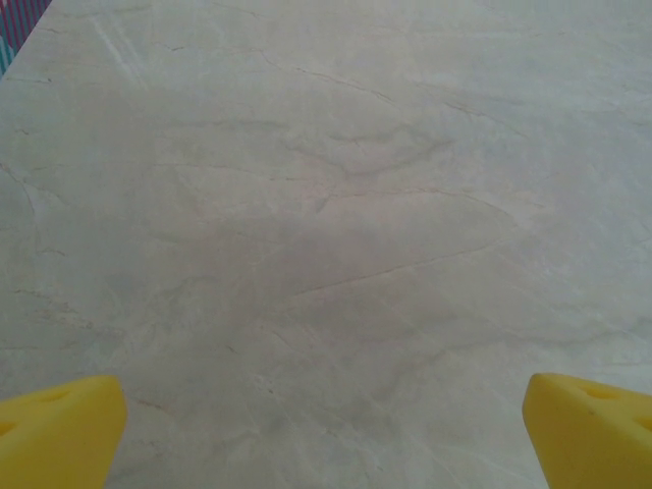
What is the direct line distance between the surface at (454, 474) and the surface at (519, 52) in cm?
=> approx. 25.0 centimetres
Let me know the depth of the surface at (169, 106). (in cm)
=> approx. 26.7 centimetres
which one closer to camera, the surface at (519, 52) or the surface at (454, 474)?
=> the surface at (454, 474)
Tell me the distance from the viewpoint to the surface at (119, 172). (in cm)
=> approx. 24.5 centimetres
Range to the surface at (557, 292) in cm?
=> approx. 18.6 centimetres
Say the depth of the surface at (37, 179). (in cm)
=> approx. 25.0 centimetres
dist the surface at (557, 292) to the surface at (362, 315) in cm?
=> approx. 9.2 centimetres
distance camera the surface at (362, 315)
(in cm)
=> approx. 19.0 centimetres
